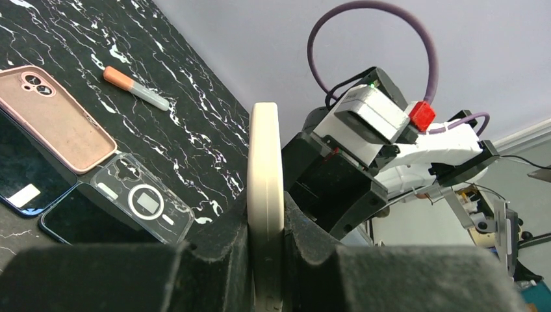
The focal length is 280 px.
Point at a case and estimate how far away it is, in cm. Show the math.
Position in the image: (136, 191)
Edges: (105, 165), (186, 232)
Size in pixels = sqrt((186 - 105)^2 + (232 - 165)^2) = 105 px
Real size ≈ 15.3 cm
Distance from the camera = focal length * real size / size in pixels = 280 * 15.3 / 105 = 40.8 cm
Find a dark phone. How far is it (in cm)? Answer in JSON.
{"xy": [37, 179], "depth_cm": 31.5}
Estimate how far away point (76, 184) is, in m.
0.344
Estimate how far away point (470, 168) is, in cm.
44.8
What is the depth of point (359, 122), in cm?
20.6
